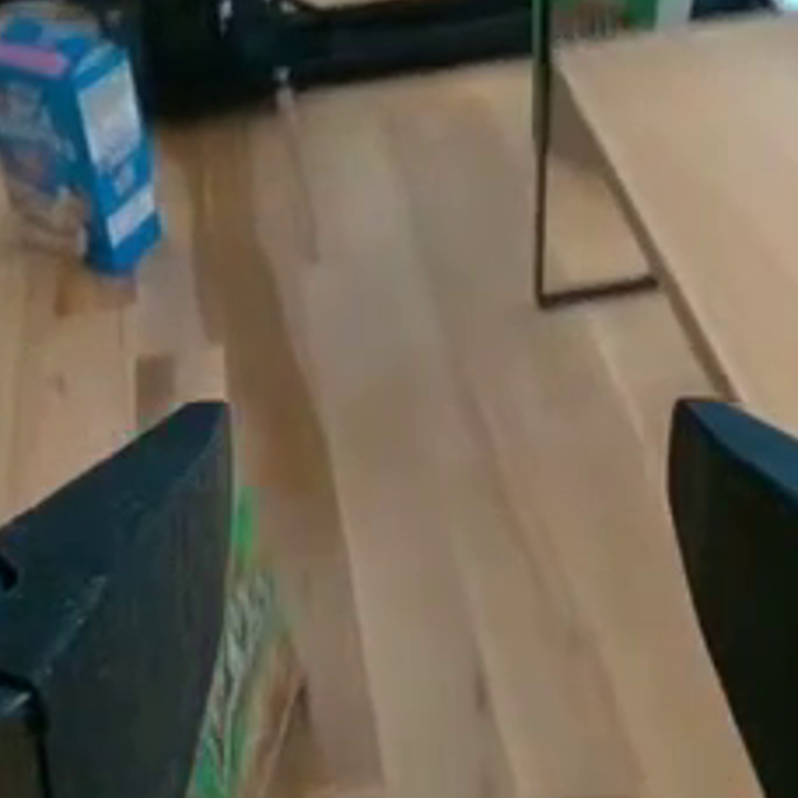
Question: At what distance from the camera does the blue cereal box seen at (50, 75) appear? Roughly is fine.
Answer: 54cm

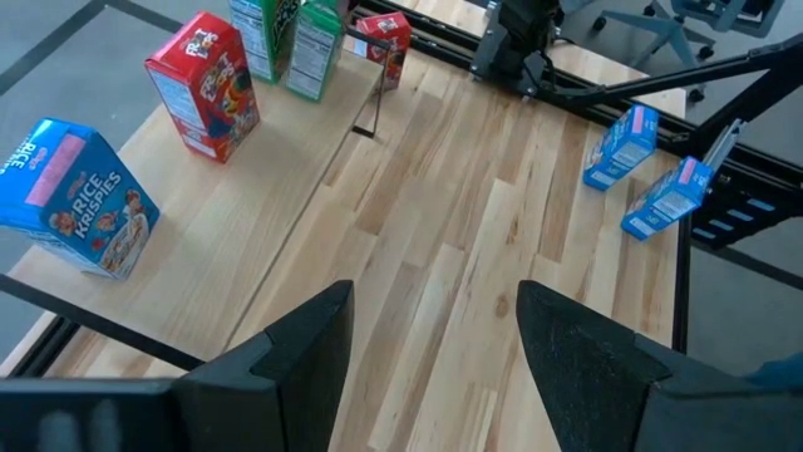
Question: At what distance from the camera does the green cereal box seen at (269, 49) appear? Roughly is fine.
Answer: 43cm

